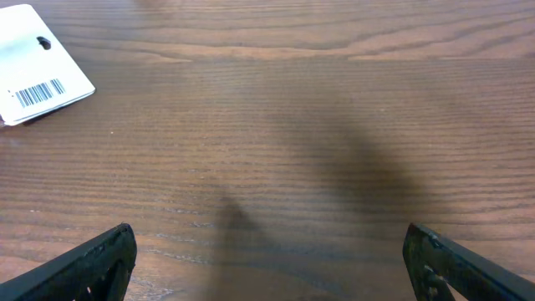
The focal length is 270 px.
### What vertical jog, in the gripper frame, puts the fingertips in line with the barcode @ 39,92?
2.2 cm up

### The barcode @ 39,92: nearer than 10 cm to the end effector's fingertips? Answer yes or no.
no

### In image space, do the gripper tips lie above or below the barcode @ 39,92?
below

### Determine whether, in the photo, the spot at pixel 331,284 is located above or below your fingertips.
below

